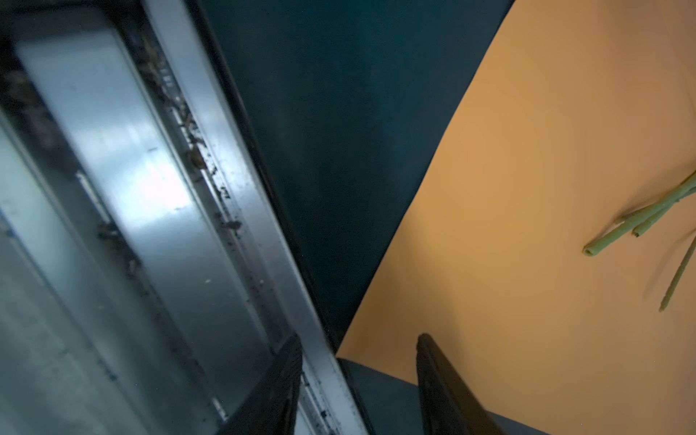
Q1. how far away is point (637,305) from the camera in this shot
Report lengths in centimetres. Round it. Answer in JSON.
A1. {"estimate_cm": 21}

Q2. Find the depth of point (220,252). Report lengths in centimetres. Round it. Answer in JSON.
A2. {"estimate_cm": 8}

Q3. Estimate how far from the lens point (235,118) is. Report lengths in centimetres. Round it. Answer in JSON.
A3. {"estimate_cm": 8}

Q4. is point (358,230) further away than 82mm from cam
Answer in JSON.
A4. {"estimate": true}

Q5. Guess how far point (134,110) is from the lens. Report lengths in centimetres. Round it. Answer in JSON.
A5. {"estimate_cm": 7}

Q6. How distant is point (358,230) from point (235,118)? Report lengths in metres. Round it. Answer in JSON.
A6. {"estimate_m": 0.06}

